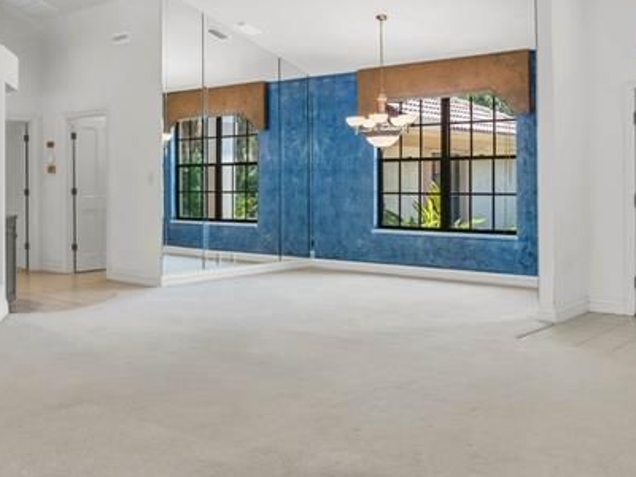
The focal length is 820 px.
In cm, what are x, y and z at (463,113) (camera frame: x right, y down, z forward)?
(177, -160, 1092)

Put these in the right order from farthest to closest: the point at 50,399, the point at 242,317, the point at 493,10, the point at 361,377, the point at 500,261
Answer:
the point at 500,261, the point at 493,10, the point at 242,317, the point at 361,377, the point at 50,399

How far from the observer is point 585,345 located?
662cm

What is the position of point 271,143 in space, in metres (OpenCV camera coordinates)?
(-0.70, -1.35, 11.72)

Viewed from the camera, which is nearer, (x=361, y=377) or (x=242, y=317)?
(x=361, y=377)

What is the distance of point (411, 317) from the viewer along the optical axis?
771 centimetres

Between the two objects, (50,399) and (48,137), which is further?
(48,137)

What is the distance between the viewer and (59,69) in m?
10.1

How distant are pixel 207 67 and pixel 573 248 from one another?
4.85 metres

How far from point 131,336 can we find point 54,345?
67 centimetres

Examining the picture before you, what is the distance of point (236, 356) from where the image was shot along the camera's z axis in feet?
18.7

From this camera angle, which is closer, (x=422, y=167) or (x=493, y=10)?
(x=493, y=10)

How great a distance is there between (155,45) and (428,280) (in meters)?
4.48

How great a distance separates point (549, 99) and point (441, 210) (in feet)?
12.4

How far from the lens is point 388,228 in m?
11.4

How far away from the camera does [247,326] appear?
22.6 ft

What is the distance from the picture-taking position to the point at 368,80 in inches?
440

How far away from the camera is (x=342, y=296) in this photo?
896 centimetres

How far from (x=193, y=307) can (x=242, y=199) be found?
398cm

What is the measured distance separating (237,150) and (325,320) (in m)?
4.68

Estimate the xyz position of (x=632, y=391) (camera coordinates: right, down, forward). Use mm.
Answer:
(1725, 855, 5233)

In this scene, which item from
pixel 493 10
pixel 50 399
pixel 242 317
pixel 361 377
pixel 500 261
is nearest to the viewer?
pixel 50 399

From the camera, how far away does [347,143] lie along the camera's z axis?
11.5 m
